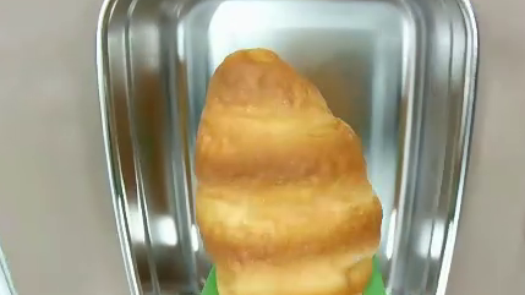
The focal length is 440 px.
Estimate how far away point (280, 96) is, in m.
0.105
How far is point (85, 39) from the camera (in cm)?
19.9
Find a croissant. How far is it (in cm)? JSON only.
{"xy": [283, 209], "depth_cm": 10.0}
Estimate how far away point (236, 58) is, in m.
0.112
